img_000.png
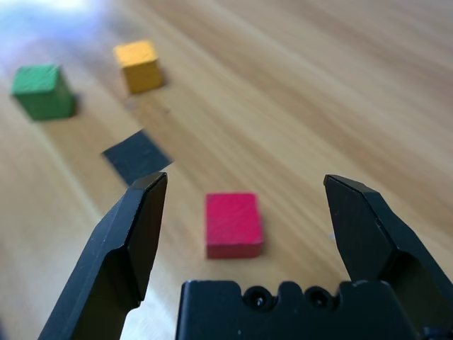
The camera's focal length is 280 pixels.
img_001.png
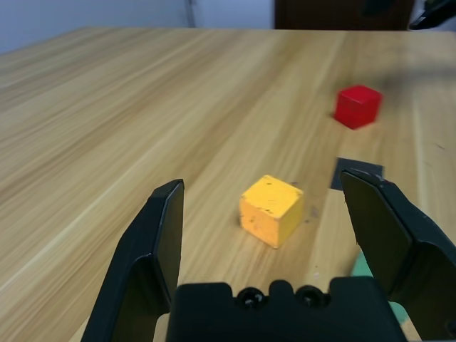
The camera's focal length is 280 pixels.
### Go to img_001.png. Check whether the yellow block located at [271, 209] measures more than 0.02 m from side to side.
yes

